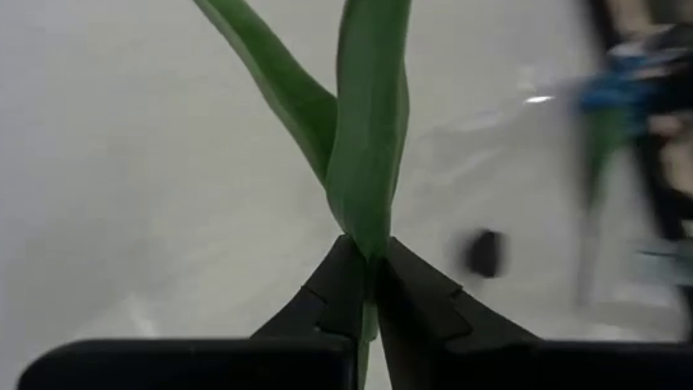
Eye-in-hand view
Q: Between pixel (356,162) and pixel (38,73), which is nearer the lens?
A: pixel (356,162)
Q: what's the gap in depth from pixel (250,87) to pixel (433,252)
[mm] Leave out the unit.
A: 82
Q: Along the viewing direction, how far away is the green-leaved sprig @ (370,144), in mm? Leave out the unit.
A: 102
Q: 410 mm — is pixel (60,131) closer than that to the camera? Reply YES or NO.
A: YES.
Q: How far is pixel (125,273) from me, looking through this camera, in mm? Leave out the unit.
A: 244
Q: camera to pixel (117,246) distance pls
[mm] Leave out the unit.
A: 243
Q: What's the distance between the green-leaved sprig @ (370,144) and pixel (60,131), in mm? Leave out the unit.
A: 217
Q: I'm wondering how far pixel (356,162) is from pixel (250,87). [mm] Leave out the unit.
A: 220
